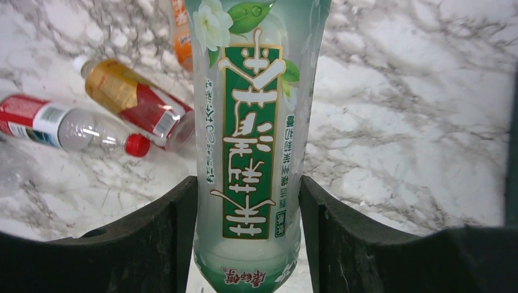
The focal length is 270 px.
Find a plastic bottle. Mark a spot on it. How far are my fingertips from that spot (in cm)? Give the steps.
Where the fingertips would meet: pixel (248, 181), depth ~ 14.9 cm
Plastic bottle: pixel (74, 129), depth ~ 34.6 cm
Forward = object depth - fingertip depth = 34.6 - 14.9 = 19.7 cm
Right of the fingertips ~ -23.9 cm
Down from the fingertips ~ -4.3 cm
Distance = sqrt(forward**2 + right**2 + down**2) = sqrt(19.7**2 + (-23.9)**2 + (-4.3)**2) = 31.3 cm
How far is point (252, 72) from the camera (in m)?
0.10
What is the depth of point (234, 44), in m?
0.09
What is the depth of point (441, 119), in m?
0.37
